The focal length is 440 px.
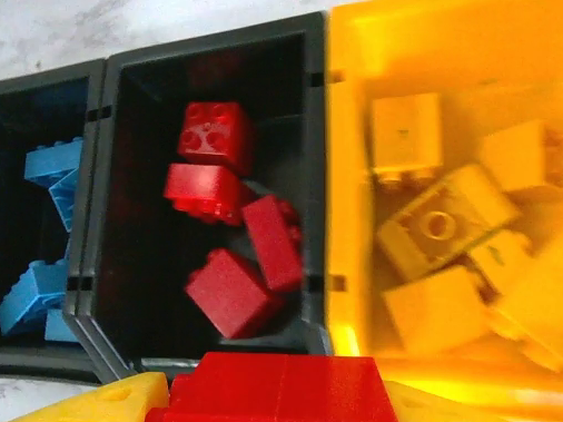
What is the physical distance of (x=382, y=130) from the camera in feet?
0.737

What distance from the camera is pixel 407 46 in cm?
21.2

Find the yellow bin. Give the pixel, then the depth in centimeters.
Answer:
(444,51), 21.6 centimeters

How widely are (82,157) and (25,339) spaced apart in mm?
128

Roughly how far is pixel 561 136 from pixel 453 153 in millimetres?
50

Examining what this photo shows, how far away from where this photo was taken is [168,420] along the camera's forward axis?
0.060 m

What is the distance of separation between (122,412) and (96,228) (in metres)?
0.155

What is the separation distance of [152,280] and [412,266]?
138mm

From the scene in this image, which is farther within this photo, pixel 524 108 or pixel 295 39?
pixel 524 108

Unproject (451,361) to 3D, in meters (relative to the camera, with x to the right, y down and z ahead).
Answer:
(0.073, 0.065, 0.187)

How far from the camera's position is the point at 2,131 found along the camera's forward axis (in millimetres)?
290

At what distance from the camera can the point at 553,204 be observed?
223mm

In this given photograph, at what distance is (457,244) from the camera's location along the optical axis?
204 mm

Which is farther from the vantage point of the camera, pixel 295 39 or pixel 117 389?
pixel 295 39

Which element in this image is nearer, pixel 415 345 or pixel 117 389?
pixel 117 389

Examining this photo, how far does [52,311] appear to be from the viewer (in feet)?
0.858

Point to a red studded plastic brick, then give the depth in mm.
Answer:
[283,408], 63 mm

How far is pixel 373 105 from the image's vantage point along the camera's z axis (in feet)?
0.753

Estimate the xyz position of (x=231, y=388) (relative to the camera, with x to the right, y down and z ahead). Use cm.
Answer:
(-0.8, 2.9, 6.9)
